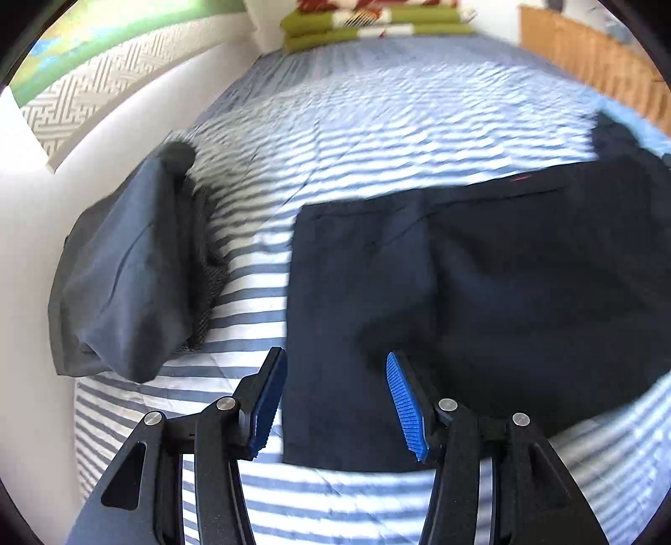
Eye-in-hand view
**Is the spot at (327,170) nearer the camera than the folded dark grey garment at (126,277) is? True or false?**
False.

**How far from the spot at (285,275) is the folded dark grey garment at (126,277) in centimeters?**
14.6cm.

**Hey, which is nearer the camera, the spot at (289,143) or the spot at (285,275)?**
The spot at (285,275).

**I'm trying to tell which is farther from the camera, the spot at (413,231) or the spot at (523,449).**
The spot at (413,231).

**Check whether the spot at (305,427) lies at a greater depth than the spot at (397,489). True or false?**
True.

